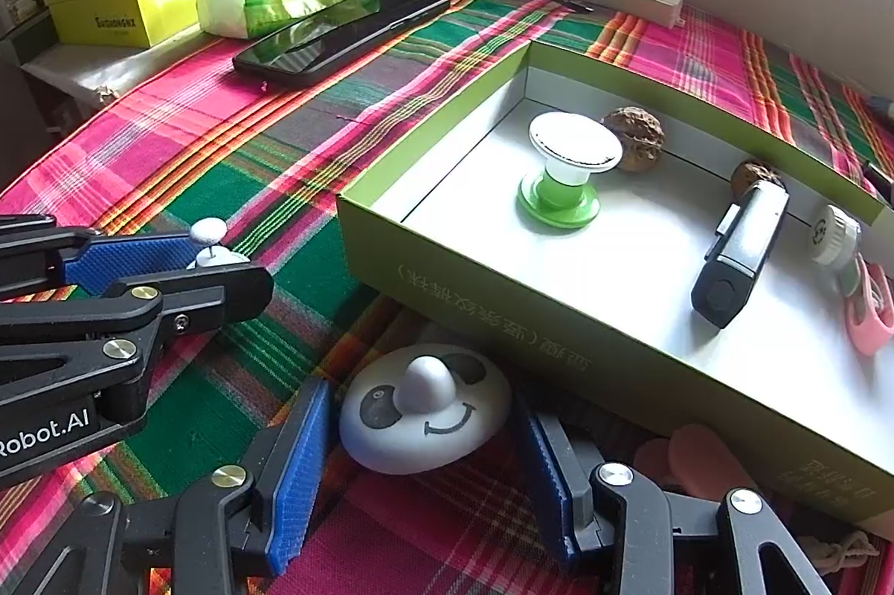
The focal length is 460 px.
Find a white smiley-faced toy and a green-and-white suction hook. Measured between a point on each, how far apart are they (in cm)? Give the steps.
White smiley-faced toy: at (421, 405), depth ≈ 10.2 cm
Green-and-white suction hook: at (578, 148), depth ≈ 14.5 cm
Offset in the image plane ≈ 9.1 cm
Depth offset = 14.5 - 10.2 = 4.3 cm
Straight-line distance = √(offset in the image plane² + depth offset²) = √(9.1² + 4.3²) = 10.1 cm
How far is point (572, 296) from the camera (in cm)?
14.6
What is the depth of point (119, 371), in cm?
7.0
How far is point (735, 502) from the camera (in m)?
0.062
